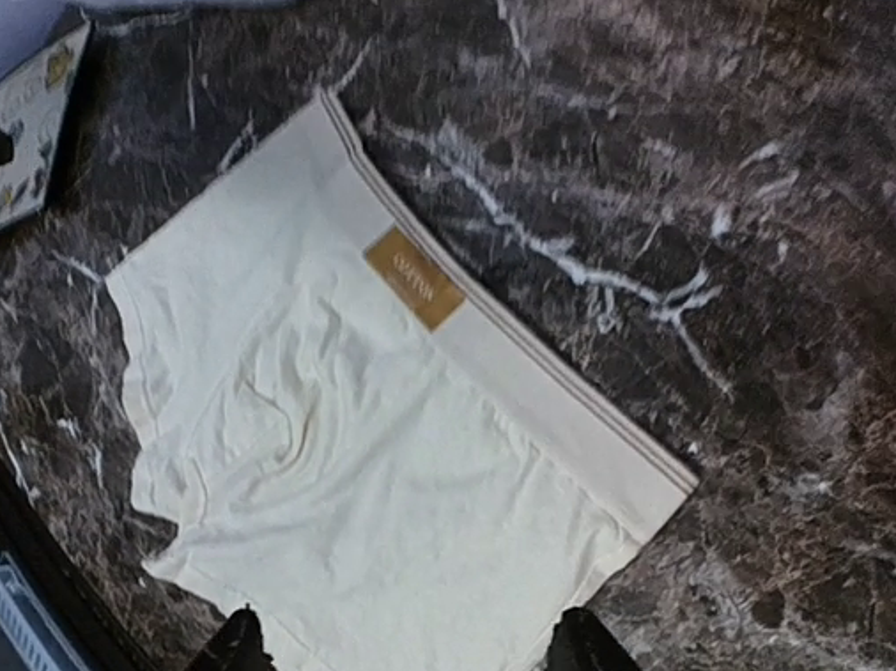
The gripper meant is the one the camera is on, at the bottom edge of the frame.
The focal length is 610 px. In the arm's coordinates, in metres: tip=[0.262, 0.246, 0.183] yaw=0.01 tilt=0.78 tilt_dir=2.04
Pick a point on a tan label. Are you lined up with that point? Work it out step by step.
Tan label: pixel (429, 293)
Spot straight below the gripper: (569, 565)
Error right in the picture ≈ -0.060 m
Error up in the picture ≈ 0.128 m
Picture right, in the arm's axes = (cos(yaw), sin(yaw)) = (cos(0.01), sin(0.01)) = (1.000, 0.010)
Picture up, in the arm's axes = (-sin(yaw), cos(yaw)) = (-0.010, 1.000)
Move = error right · picture right + error up · picture up = -0.060 · (1.000, 0.010) + 0.128 · (-0.010, 1.000) = (-0.061, 0.127) m
New position = tip + move = (0.262, 0.246) + (-0.061, 0.127) = (0.201, 0.373) m
Length of the move = √((-0.061)² + 0.127²) = 0.141 m
Lined up (within 0.02 m)? 0.141 ≥ 0.02, so no
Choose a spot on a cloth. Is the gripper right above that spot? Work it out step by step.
Cloth: pixel (381, 470)
Spot straight below the gripper: (569, 565)
Error right in the picture ≈ -0.088 m
Error up in the picture ≈ 0.045 m
Picture right, in the arm's axes = (cos(yaw), sin(yaw)) = (cos(0.01), sin(0.01)) = (1.000, 0.010)
Picture up, in the arm's axes = (-sin(yaw), cos(yaw)) = (-0.010, 1.000)
Move = error right · picture right + error up · picture up = -0.088 · (1.000, 0.010) + 0.045 · (-0.010, 1.000) = (-0.088, 0.044) m
New position = tip + move = (0.262, 0.246) + (-0.088, 0.044) = (0.174, 0.290) m
Length of the move = √((-0.088)² + 0.044²) = 0.098 m
Lined up (within 0.02 m)? 0.098 ≥ 0.02, so no
